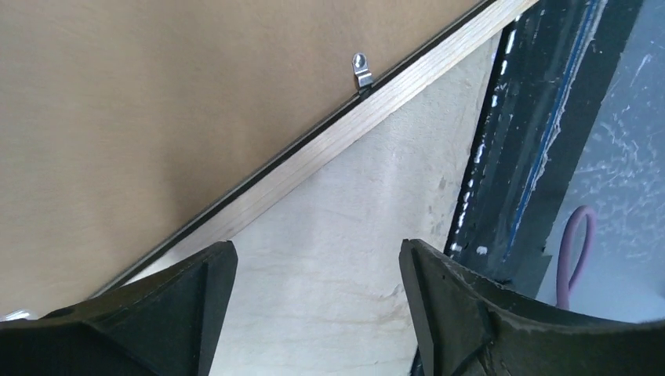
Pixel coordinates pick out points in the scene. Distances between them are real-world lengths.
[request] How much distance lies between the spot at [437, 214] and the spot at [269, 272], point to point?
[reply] about 0.123 metres
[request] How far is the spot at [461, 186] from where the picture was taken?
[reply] about 0.239 metres
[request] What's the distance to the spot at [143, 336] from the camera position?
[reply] about 0.079 metres
